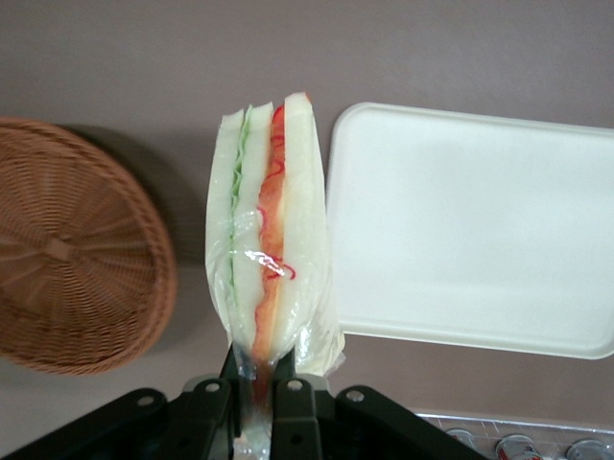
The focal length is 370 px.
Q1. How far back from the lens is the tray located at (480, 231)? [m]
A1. Estimated at 0.413m.

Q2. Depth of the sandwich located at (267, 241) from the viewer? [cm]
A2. 15.1cm.

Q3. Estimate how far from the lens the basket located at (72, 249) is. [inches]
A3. 16.8in or so.

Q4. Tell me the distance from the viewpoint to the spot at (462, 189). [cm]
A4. The camera is 39.8cm from the spot at (462, 189).

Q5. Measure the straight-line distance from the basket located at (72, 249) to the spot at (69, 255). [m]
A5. Around 0.009m.

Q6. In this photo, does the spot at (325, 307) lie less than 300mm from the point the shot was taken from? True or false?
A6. true

